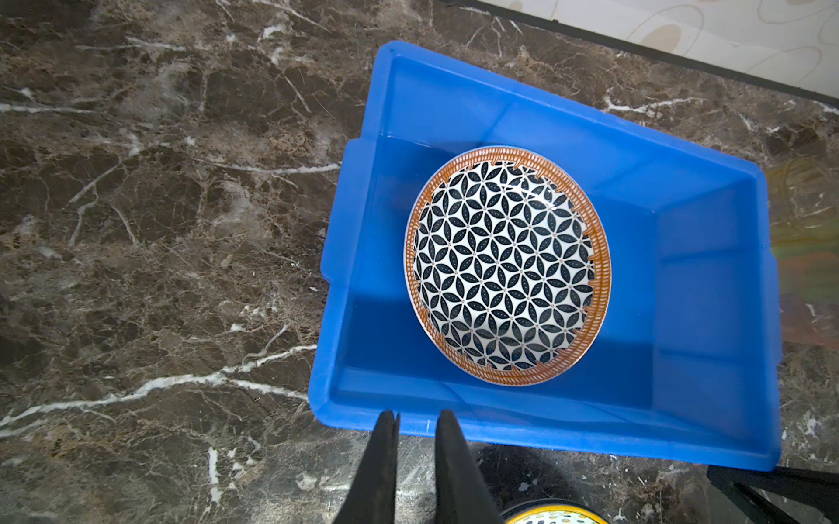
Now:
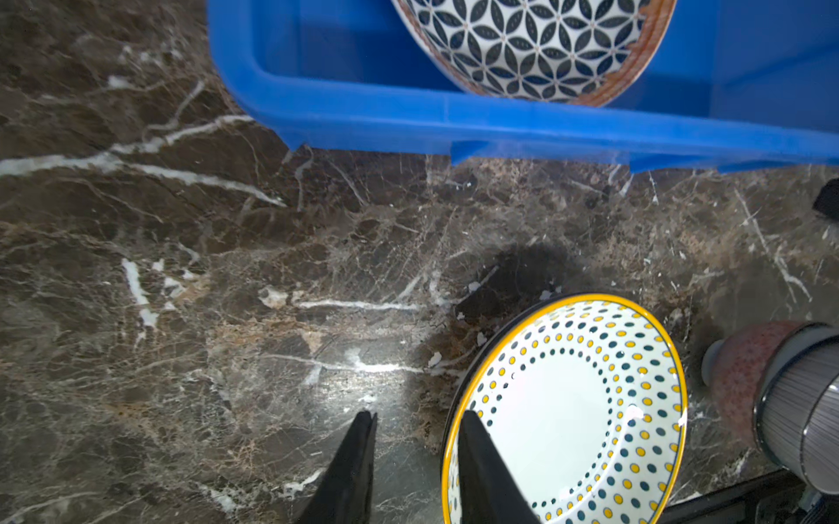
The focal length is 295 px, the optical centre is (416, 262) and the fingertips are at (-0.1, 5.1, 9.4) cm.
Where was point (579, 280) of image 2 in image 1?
[553, 473]
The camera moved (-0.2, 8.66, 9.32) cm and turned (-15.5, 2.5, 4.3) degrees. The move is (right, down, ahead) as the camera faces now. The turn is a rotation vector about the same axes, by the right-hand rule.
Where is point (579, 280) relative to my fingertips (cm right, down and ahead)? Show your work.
Match in image 1: (553, 473)
Lens distortion: small, but non-square pixels can throw off triangulation
Estimated depth ≈ 24.5 cm
Right of the camera = (x - centre x) · depth / focal length = (579 - 416) · 24.5 / 295 = 13.5 cm
Down from the camera = (y - centre y) · depth / focal length = (280 - 262) · 24.5 / 295 = 1.5 cm
Offset = (right, down, depth) - fingertips = (13.5, 1.5, 24.5) - (-0.1, 5.1, 9.4) = (13.6, -3.6, 15.1) cm
Between the fingers? no
